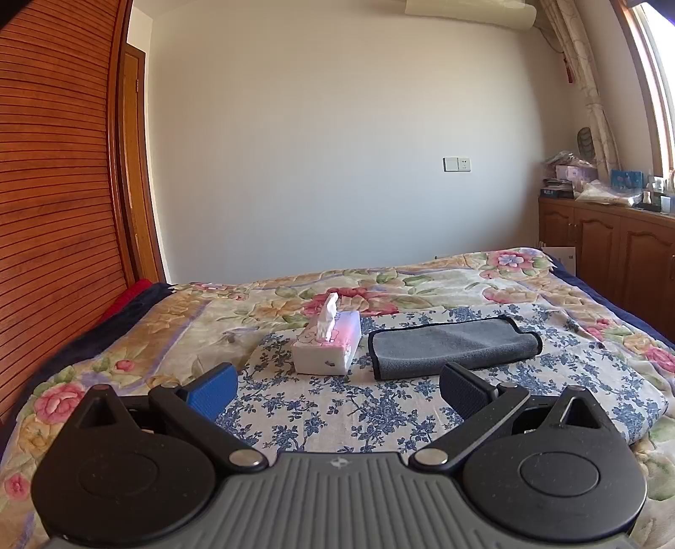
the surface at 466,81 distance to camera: 1.5 m
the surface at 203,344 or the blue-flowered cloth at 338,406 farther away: The surface at 203,344
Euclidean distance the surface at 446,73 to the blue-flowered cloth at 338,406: 1.9 m
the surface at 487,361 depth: 0.4 m
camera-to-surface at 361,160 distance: 1.7 m
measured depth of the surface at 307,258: 1.8 m
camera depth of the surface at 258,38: 1.4 m
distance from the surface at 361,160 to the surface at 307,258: 0.7 m
